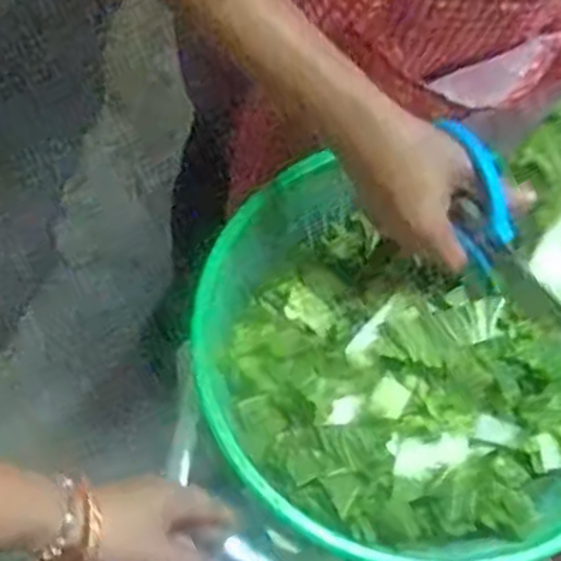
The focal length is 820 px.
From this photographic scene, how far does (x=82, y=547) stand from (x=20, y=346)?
1.05m

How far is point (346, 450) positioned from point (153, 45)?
3.759ft

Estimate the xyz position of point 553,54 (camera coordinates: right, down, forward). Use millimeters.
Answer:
(199, -163, 659)

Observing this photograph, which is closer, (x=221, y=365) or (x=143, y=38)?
(x=221, y=365)

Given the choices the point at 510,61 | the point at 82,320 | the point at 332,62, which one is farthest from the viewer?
the point at 82,320

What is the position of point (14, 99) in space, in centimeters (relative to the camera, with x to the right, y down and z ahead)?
(-48.2, -32.4, 150.5)

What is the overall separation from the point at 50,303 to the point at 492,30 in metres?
1.06

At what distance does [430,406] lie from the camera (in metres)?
0.59

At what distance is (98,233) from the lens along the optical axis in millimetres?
1592

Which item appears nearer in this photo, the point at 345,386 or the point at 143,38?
the point at 345,386

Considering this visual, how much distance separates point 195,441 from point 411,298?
23.0 centimetres

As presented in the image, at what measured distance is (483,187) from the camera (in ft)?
1.77

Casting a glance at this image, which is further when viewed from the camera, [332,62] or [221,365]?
[221,365]

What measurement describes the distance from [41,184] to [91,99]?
0.600ft

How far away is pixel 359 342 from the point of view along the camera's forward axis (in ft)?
1.97

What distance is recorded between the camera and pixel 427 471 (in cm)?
57.9

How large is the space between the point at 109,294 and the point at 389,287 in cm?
96.9

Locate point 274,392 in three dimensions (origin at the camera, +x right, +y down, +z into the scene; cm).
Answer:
(-0.5, 8.7, 63.3)

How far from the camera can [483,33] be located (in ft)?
2.13

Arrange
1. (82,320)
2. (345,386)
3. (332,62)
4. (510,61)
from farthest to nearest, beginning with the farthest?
(82,320) > (510,61) > (345,386) > (332,62)

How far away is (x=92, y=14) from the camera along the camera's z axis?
5.004ft

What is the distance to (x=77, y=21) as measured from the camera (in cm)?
152.2

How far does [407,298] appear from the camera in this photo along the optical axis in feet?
1.97
